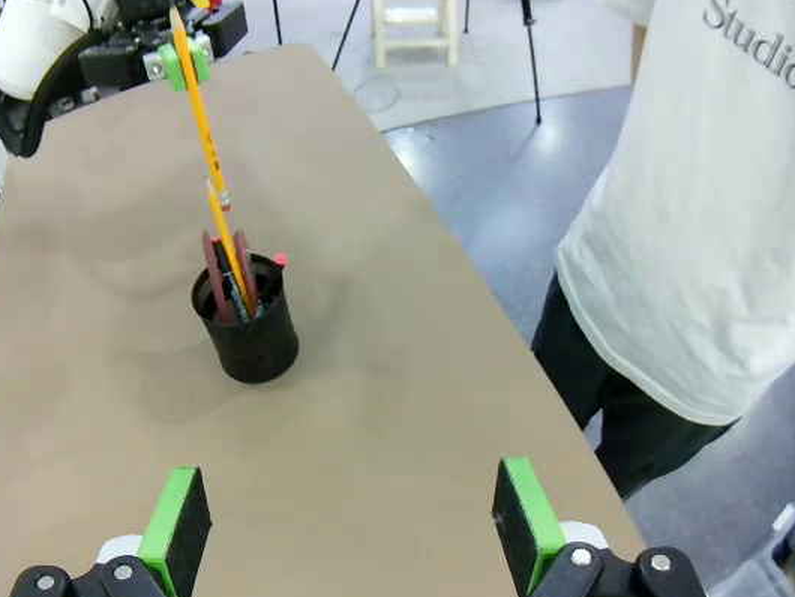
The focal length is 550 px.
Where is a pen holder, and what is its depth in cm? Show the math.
Pixel: (257, 351)
Endpoints: (210, 334), (287, 308)
Span in pixels = sqrt((287 - 210)^2 + (334 - 308)^2) = 81 px
Actual span: about 7.2 cm
Distance = focal length * actual span / span in pixels = 550 * 7.2 / 81 = 48.9 cm
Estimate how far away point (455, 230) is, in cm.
195.2
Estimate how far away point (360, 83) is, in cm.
257.0
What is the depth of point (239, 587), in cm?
41.1
